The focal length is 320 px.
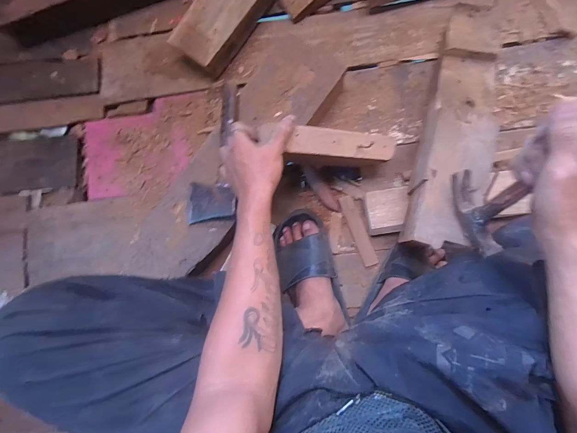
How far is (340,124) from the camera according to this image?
677mm

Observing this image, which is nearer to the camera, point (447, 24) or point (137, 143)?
point (447, 24)

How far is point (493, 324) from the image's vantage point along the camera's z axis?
13.62 inches

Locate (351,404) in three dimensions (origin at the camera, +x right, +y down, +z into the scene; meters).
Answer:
(0.069, 0.203, 0.352)

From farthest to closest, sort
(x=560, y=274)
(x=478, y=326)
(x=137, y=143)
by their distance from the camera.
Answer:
(x=137, y=143) > (x=478, y=326) > (x=560, y=274)

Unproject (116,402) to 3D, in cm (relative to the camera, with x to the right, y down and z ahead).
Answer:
(-18.3, 19.7, 35.0)

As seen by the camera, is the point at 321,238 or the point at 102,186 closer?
the point at 321,238

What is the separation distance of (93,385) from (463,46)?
2.525ft

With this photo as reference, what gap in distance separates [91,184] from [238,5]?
1.660 feet

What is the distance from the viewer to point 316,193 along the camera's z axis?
25.62 inches

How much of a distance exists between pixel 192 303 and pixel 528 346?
0.394 metres

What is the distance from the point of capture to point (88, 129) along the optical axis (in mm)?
730

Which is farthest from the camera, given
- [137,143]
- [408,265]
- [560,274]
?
[137,143]

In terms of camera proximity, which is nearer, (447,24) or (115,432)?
(115,432)

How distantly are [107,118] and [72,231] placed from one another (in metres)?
0.268

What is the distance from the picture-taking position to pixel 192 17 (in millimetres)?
605

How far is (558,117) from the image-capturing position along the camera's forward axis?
26.8 centimetres

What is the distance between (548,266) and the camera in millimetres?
316

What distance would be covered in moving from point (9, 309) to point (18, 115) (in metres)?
0.647

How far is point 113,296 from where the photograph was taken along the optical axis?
39.9cm

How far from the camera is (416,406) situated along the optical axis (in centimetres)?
33.3

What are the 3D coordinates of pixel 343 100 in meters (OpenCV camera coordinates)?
(0.116, -0.247, 0.655)

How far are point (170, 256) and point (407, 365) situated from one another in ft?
1.495
